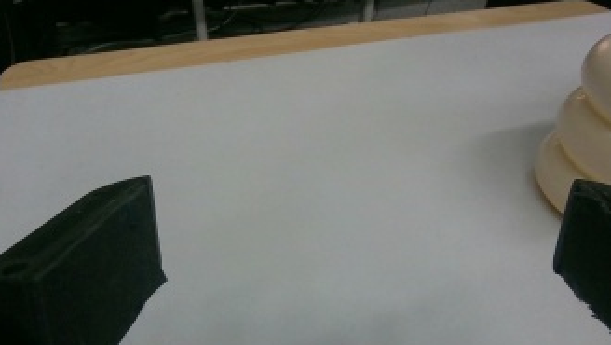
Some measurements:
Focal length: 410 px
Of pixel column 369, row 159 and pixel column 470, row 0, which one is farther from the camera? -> pixel column 470, row 0
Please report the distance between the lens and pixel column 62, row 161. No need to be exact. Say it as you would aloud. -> twenty-seven centimetres
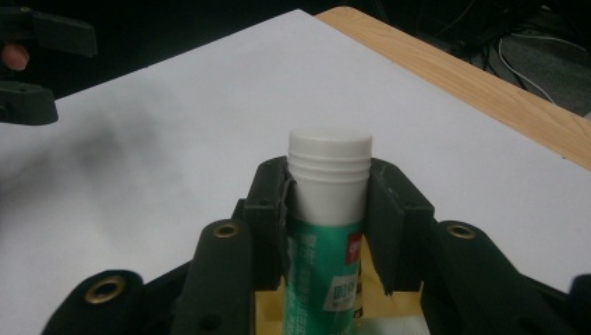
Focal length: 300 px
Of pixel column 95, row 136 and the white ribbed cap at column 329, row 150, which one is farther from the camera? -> pixel column 95, row 136
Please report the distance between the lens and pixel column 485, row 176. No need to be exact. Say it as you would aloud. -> twenty-six centimetres
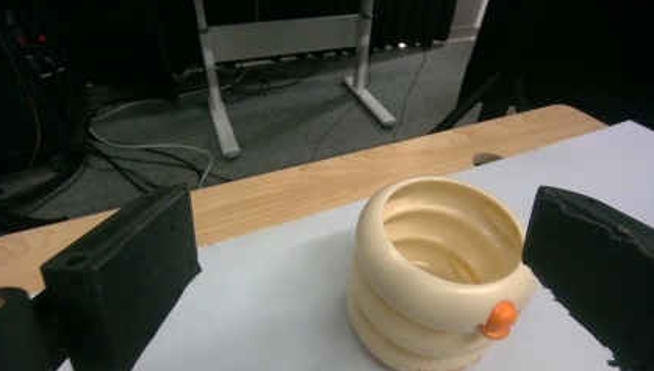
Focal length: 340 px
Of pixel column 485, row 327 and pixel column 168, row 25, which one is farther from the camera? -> pixel column 168, row 25
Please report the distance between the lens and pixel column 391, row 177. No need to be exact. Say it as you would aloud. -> forty-one centimetres
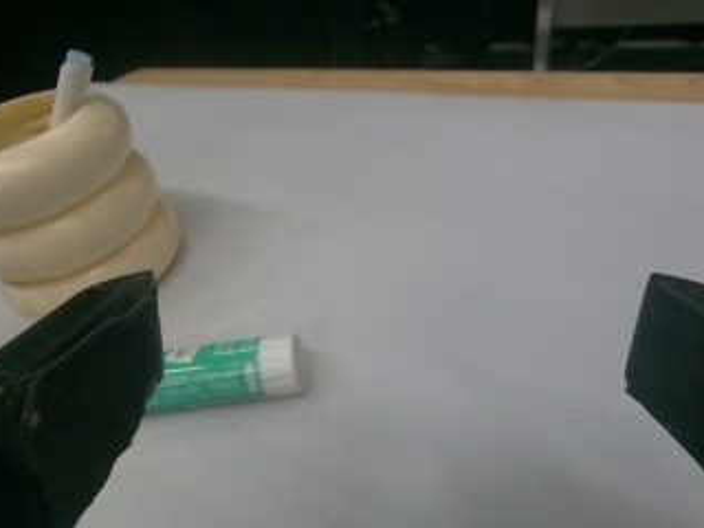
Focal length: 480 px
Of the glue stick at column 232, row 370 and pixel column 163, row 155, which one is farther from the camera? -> pixel column 163, row 155
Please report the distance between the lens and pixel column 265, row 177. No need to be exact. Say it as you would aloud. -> thirty-five centimetres
